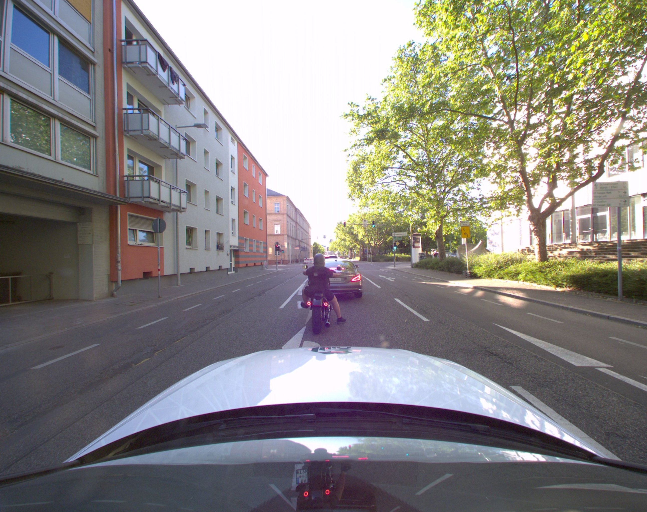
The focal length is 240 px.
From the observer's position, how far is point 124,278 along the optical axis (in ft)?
32.7

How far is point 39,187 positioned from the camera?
6.84 meters

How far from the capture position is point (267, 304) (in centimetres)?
784

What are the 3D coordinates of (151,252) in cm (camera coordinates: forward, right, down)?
(1144, -835, -10)

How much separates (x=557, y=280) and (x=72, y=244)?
61.1 feet

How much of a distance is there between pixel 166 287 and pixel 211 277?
4.93m

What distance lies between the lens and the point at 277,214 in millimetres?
48663

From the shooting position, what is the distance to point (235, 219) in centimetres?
2179

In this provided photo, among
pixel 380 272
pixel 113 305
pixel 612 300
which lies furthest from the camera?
pixel 380 272

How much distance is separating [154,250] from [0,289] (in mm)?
4631

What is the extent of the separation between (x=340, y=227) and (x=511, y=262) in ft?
209

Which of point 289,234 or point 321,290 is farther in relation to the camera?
point 289,234

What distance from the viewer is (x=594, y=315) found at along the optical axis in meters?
6.22

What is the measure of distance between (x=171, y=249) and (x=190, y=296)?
12.9ft

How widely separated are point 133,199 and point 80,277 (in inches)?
136

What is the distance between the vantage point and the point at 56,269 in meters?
9.06

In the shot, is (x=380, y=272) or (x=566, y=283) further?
(x=380, y=272)

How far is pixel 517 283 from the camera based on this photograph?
35.8ft

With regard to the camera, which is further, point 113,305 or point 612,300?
point 113,305

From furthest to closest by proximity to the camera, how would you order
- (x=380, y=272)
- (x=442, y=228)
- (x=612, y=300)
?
(x=442, y=228) → (x=380, y=272) → (x=612, y=300)

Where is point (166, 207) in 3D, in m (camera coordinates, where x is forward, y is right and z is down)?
(11.21, -7.49, -2.15)

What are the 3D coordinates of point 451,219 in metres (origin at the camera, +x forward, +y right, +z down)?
(24.43, 12.48, -3.48)

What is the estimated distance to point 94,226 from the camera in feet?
29.3
